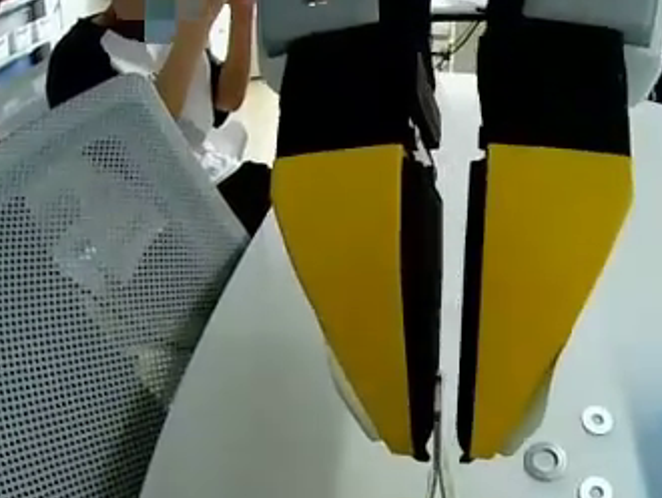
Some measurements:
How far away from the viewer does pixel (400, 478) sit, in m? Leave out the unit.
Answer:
0.156
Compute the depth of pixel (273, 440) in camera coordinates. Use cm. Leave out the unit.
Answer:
18.1
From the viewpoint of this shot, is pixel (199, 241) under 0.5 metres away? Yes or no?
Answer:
Yes.
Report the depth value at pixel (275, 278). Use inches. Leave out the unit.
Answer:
10.9
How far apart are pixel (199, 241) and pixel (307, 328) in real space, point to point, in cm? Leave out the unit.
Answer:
11.0
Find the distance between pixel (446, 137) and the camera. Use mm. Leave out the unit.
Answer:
436
